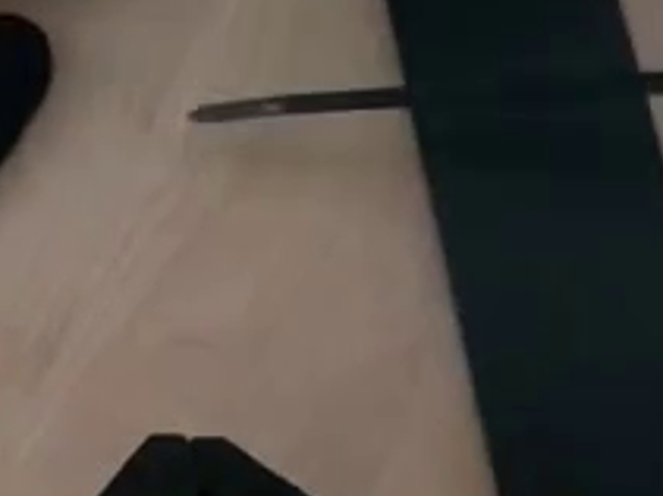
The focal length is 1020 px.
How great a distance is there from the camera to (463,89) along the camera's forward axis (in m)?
0.26

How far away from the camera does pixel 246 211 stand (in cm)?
26.1

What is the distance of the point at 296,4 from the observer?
27.2 cm

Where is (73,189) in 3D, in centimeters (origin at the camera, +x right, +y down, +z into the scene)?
(-6.9, -1.6, 26.7)

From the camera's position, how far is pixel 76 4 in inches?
10.98

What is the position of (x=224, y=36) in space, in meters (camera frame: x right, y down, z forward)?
(-0.029, -0.056, 0.272)

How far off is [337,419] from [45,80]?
11.9 cm

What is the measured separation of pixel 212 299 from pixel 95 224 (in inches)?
1.50

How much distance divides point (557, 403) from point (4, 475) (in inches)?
5.33

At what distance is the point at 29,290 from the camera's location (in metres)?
0.26

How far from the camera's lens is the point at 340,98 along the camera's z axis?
0.866ft

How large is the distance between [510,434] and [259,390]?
0.06m

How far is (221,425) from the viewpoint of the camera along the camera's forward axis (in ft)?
0.82

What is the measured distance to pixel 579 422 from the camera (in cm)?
24.1

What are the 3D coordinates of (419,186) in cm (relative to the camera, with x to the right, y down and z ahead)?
(1.9, -1.4, 25.8)

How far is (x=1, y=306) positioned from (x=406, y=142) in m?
0.11

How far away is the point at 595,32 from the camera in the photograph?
261 mm
